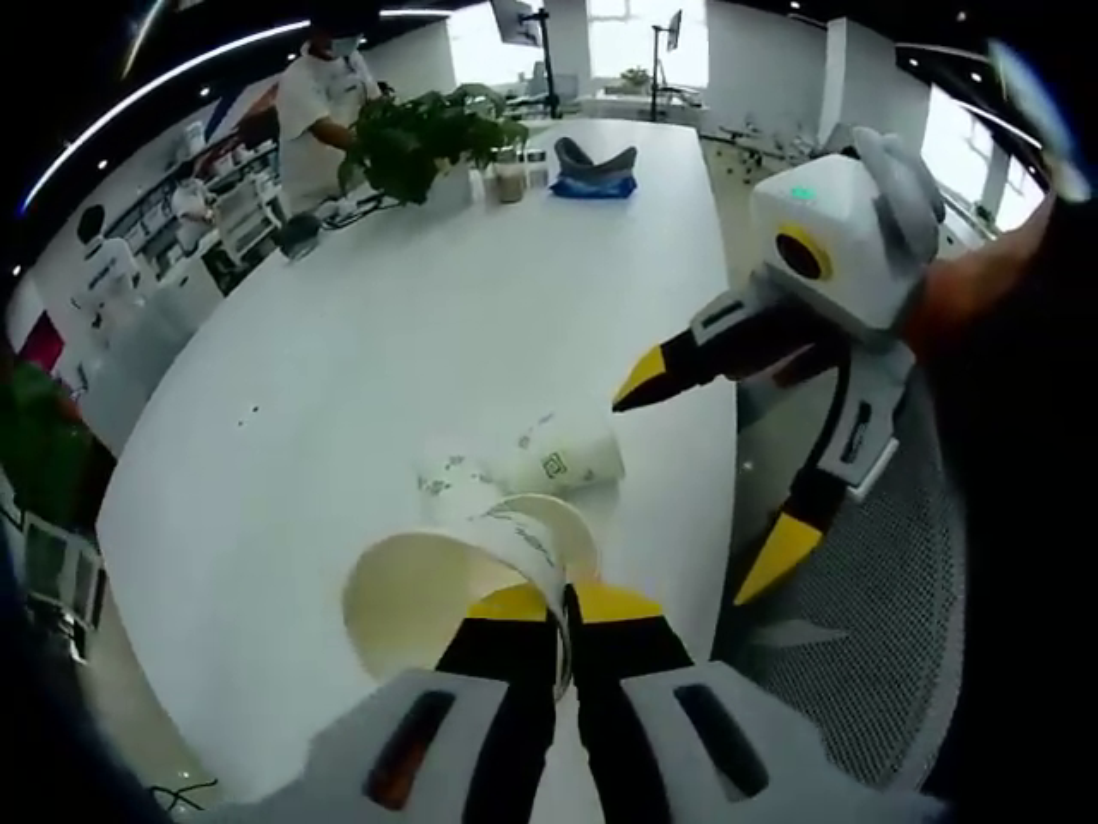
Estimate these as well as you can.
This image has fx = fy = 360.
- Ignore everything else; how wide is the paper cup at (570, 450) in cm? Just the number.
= 6.0
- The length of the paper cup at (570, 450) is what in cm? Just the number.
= 9.1
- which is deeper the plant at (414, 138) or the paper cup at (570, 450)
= plant
